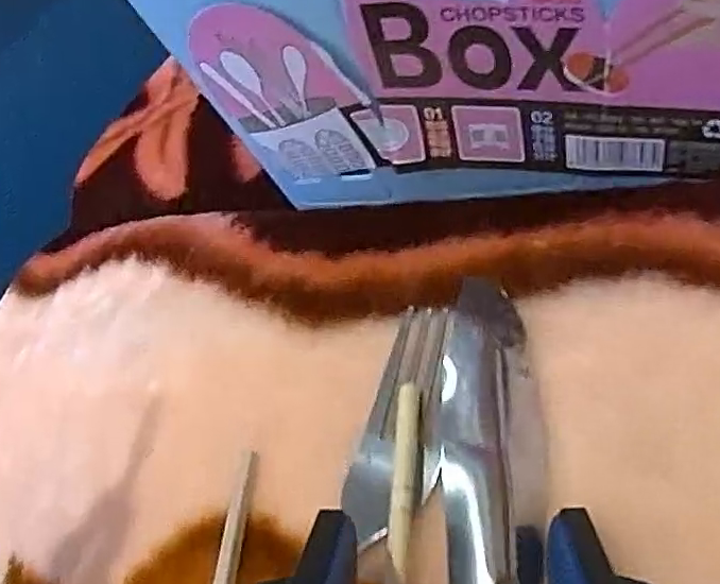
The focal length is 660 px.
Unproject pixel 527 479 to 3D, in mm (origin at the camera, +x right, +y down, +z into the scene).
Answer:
(33, 37, 124)

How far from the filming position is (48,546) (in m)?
0.196

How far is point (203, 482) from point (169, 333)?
0.066 metres

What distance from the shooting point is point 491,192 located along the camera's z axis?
0.187 meters

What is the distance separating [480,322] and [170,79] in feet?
1.100

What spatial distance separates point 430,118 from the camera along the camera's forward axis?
0.567ft

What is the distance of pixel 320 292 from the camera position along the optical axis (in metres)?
0.193

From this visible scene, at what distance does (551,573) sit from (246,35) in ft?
0.505

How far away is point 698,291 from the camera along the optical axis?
13.2cm

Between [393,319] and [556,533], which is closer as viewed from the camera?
[556,533]

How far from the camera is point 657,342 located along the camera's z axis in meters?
0.130

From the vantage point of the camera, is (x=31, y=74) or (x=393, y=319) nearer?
(x=393, y=319)

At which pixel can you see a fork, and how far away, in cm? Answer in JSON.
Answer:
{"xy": [412, 358], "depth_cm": 15.9}

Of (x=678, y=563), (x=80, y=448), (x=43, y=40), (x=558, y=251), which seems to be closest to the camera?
(x=678, y=563)

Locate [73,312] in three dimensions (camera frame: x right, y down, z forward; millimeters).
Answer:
(-130, 7, 276)

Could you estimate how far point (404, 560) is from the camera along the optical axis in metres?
0.129

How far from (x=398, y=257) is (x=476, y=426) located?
0.224 feet

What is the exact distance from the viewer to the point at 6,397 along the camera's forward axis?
27.2 centimetres

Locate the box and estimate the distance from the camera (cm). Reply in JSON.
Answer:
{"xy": [496, 29], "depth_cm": 14.2}
